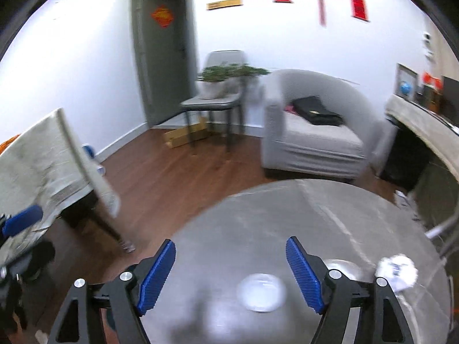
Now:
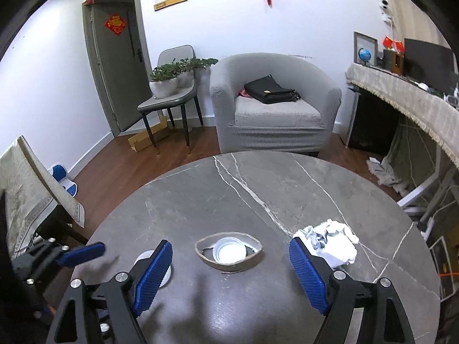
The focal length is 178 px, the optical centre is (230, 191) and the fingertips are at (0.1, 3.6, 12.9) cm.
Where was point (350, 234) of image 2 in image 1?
[412, 266]
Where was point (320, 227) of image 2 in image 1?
[396, 259]
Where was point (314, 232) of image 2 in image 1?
[392, 262]
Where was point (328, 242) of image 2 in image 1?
[401, 271]
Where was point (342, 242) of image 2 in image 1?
[410, 272]
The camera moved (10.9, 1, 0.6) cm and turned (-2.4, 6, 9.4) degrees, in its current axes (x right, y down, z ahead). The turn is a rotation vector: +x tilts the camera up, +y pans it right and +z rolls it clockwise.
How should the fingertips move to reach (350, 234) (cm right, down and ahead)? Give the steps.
Match in image 1: (412, 266)
Lens distortion: too large to triangulate
Depth ≈ 12.8 cm
Right of the camera ≈ 10.7 cm
Down from the camera ≈ 3.8 cm
Offset = (right, down, depth) - fingertips = (10.7, 3.8, 12.8) - (0.1, 3.6, 12.9) = (10.6, 0.2, -0.1) cm
Between the fingers? no
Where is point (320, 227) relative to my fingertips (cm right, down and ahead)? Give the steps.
Match in image 1: (396, 259)
Lens distortion: too large to triangulate
Depth ≈ 13.9 cm
Right of the camera ≈ 7.9 cm
Down from the camera ≈ 3.1 cm
Offset = (right, down, depth) - fingertips = (7.9, 3.1, 13.9) - (0.1, 3.6, 12.9) = (7.8, -0.5, 1.0) cm
Between the fingers? no
